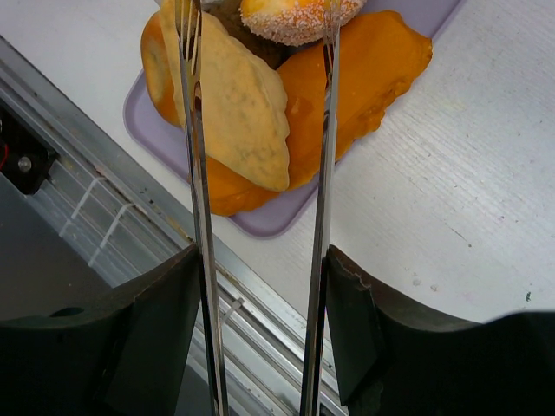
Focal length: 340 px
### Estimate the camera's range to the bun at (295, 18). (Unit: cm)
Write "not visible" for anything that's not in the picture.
22.5 centimeters from the camera.

